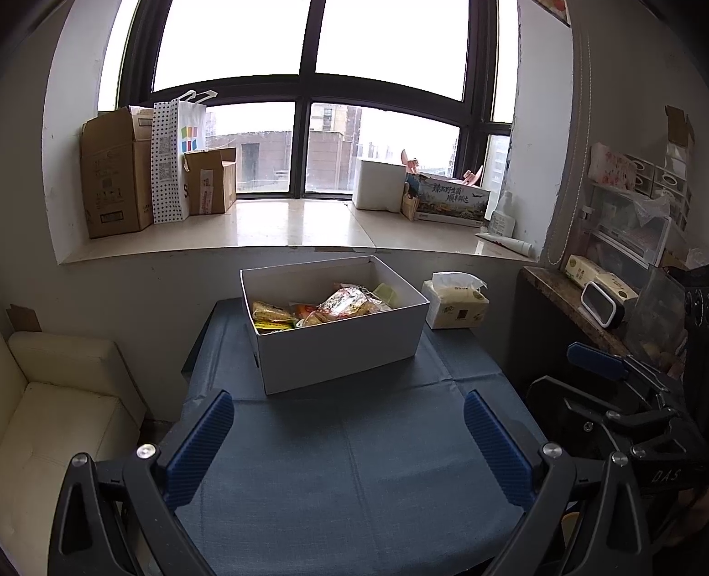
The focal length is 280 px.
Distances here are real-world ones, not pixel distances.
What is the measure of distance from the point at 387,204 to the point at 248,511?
3.182 feet

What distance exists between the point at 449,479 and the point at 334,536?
17.2 cm

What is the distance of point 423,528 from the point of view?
23.6 centimetres

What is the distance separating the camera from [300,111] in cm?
92.2

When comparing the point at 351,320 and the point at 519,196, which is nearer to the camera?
the point at 351,320

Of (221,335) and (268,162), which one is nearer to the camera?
(221,335)

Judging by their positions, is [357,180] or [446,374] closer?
[446,374]

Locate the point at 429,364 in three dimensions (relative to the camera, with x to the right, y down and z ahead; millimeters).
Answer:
(143, 143, 506)

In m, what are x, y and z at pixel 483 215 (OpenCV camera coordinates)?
(0.507, -0.293, 0.999)

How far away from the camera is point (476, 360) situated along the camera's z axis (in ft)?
1.729

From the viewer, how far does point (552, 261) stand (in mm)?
750

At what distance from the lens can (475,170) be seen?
3.618 feet

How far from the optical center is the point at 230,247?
1.895ft

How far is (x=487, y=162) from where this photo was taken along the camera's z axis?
41.43 inches

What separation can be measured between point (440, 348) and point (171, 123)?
947mm

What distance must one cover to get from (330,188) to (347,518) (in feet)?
3.699

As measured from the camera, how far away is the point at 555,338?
0.980m

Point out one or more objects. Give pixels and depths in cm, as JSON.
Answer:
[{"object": "blue-cloth table", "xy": [356, 473], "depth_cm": 30.4}, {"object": "open white cardboard box", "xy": [338, 345], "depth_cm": 41.5}]
